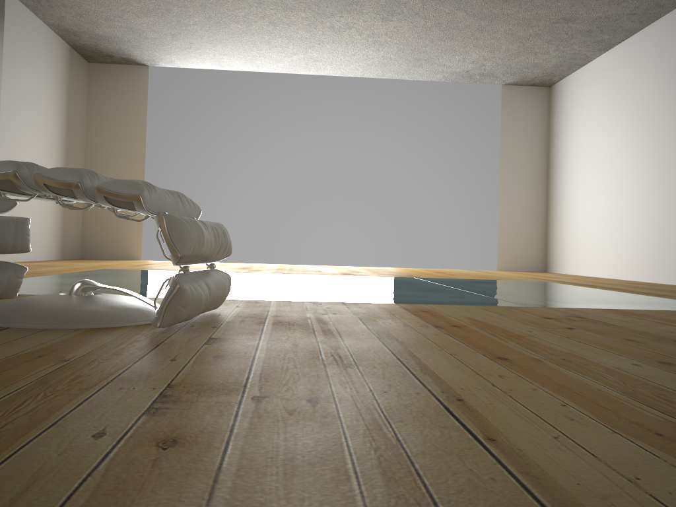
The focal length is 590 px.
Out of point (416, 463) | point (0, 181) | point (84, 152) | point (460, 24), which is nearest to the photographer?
point (416, 463)

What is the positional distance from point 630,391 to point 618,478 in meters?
0.44

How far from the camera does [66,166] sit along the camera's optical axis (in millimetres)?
6725

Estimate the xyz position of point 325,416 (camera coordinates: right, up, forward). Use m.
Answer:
(-0.02, -0.24, 0.78)

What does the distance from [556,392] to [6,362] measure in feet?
3.17

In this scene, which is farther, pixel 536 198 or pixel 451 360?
pixel 536 198

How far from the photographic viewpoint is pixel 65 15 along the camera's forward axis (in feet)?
19.0

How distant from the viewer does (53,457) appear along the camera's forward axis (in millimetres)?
607

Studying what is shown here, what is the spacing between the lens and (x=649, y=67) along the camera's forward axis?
557 cm

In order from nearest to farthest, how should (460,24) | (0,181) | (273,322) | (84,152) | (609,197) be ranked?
(0,181), (273,322), (460,24), (609,197), (84,152)

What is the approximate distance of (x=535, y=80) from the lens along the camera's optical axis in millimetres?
7487

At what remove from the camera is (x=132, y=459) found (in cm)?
61

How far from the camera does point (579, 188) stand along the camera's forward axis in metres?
6.85

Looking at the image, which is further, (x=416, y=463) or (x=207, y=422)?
(x=207, y=422)

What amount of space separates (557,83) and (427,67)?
1.80 metres

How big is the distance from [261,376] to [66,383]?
31 cm

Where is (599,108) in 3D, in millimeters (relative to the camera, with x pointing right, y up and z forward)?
(2888, 1409, 6473)

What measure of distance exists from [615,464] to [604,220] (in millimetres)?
6211

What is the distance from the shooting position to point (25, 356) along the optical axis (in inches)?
44.4

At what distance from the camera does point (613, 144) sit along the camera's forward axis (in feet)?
20.2

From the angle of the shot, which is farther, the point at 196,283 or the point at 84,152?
the point at 84,152

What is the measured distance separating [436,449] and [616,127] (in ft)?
20.5

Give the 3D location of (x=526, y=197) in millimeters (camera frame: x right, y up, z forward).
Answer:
(2481, 512, 7703)
